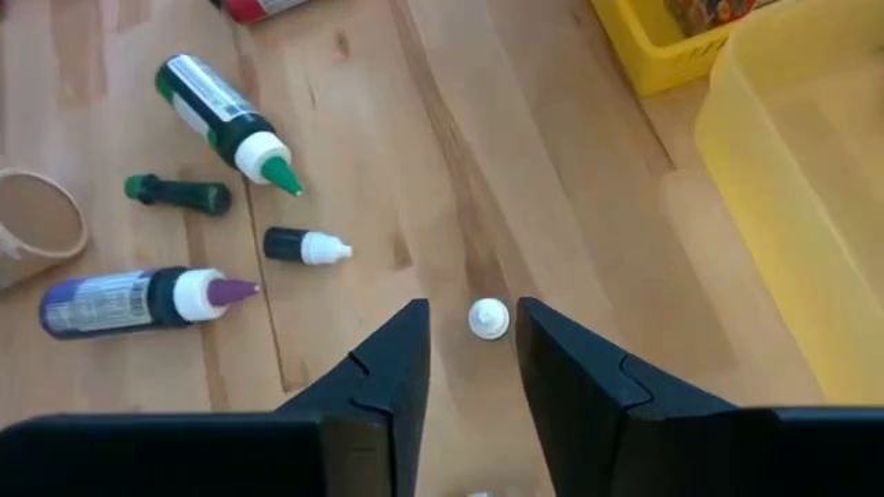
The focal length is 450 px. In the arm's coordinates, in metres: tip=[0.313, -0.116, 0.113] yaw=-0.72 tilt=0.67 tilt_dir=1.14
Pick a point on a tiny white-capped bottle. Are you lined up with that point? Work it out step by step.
Tiny white-capped bottle: at (486, 320)
Spot straight below the gripper: (515, 347)
Gap right in the image ≈ -0.012 m
Gap up in the image ≈ 0.012 m
Image right, in the arm's axes = (cos(yaw), sin(yaw)) = (cos(-0.72), sin(-0.72)) = (0.752, -0.659)
Image up, in the arm's axes = (-sin(yaw), cos(yaw)) = (0.659, 0.752)
Move = gap right * image right + gap up * image up = -0.012 * (0.752, -0.659) + 0.012 * (0.659, 0.752) = (-0.001, 0.017) m
New position = tip + move = (0.313, -0.116) + (-0.001, 0.017) = (0.312, -0.099) m
Length of the move = sqrt((-0.001)^2 + 0.017^2) = 0.017 m
Lined up (within 0.02 m)? 0.017 < 0.02, so yes
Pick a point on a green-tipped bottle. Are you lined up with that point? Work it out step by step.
Green-tipped bottle: at (227, 118)
Spot straight below the gripper: (515, 347)
Gap right in the image ≈ -0.147 m
Gap up in the image ≈ 0.122 m
Image right, in the arm's axes = (cos(yaw), sin(yaw)) = (cos(-0.72), sin(-0.72)) = (0.752, -0.659)
Image up, in the arm's axes = (-sin(yaw), cos(yaw)) = (0.659, 0.752)
Move = gap right * image right + gap up * image up = -0.147 * (0.752, -0.659) + 0.122 * (0.659, 0.752) = (-0.030, 0.189) m
New position = tip + move = (0.313, -0.116) + (-0.030, 0.189) = (0.283, 0.073) m
Length of the move = sqrt((-0.030)^2 + 0.189^2) = 0.191 m
Lined up (within 0.02 m)? 0.191 >= 0.02, so no
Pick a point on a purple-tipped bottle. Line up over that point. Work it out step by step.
Purple-tipped bottle: at (131, 300)
Spot straight below the gripper: (515, 347)
Gap right in the image ≈ -0.193 m
Gap up in the image ≈ 0.023 m
Image right, in the arm's axes = (cos(yaw), sin(yaw)) = (cos(-0.72), sin(-0.72)) = (0.752, -0.659)
Image up, in the arm's axes = (-sin(yaw), cos(yaw)) = (0.659, 0.752)
Move = gap right * image right + gap up * image up = -0.193 * (0.752, -0.659) + 0.023 * (0.659, 0.752) = (-0.130, 0.144) m
New position = tip + move = (0.313, -0.116) + (-0.130, 0.144) = (0.183, 0.028) m
Length of the move = sqrt((-0.130)^2 + 0.144^2) = 0.194 m
Already lined up (within 0.02 m)? 0.194 >= 0.02, so no
